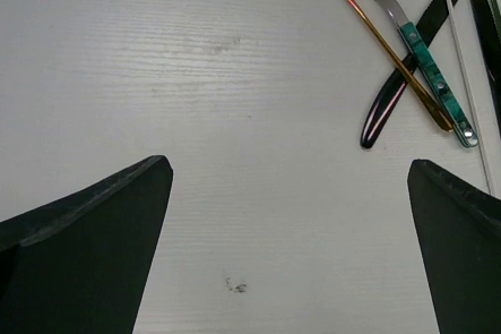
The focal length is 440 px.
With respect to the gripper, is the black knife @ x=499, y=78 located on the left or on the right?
right
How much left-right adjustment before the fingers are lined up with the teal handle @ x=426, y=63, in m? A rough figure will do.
0.10 metres to the right
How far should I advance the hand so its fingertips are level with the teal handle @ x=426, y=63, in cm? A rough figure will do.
18 centimetres
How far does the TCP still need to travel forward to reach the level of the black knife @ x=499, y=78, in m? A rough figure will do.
0.18 metres
